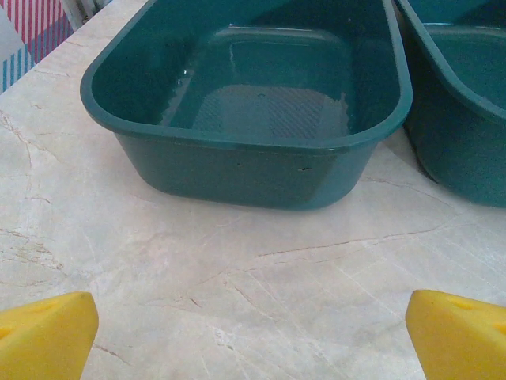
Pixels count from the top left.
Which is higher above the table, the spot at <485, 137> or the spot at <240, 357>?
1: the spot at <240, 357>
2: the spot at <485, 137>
2
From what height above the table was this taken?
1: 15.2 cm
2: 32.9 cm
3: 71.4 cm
1
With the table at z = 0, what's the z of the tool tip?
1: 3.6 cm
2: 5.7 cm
2
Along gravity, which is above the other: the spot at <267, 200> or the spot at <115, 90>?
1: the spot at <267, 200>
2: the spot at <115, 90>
2
